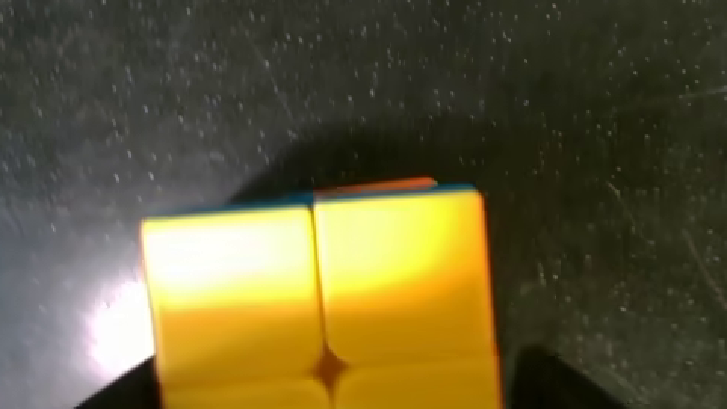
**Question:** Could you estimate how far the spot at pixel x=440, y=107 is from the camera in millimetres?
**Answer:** 122 mm

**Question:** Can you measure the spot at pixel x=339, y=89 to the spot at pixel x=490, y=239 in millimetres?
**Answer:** 53 mm

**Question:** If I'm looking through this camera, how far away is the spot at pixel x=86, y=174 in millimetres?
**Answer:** 119 mm

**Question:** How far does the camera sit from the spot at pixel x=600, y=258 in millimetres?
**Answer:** 125 mm

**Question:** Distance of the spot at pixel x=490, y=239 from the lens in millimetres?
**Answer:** 123 mm

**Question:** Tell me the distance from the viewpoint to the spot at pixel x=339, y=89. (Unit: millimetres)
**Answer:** 121 mm

